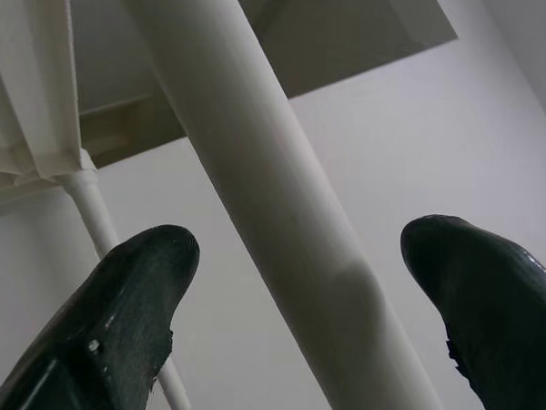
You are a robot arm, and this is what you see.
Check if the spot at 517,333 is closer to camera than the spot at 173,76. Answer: Yep
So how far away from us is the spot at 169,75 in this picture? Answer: ~88 millimeters
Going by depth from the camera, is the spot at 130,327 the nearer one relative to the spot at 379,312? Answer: Yep
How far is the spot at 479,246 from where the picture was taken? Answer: ~74 millimeters
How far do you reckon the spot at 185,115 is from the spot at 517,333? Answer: ~82 millimeters
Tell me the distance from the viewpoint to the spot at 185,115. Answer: ~90 millimeters
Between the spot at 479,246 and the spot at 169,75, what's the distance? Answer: ~78 millimeters
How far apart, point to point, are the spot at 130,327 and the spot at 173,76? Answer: ~57 millimeters
